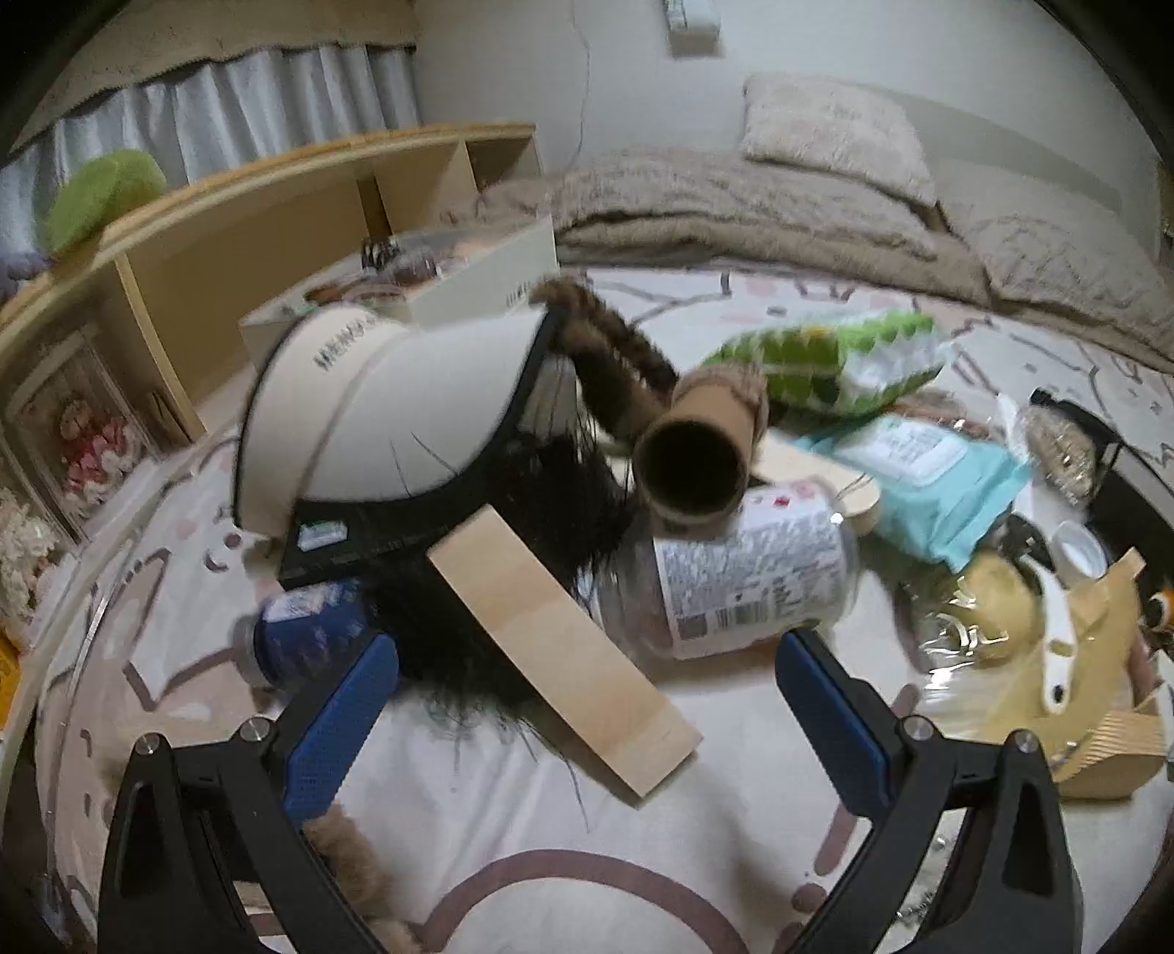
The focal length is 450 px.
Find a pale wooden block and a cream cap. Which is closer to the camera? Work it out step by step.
Pale wooden block: pixel (562, 650), depth ≈ 15.5 cm
Cream cap: pixel (382, 419), depth ≈ 19.7 cm
Comparison: 15.5 < 19.7
Answer: pale wooden block
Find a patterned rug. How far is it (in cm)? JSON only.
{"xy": [514, 830], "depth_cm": 13.5}
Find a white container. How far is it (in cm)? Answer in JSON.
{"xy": [470, 283], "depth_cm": 35.4}
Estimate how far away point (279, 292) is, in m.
0.618
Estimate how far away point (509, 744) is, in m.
0.163
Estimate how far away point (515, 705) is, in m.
0.174
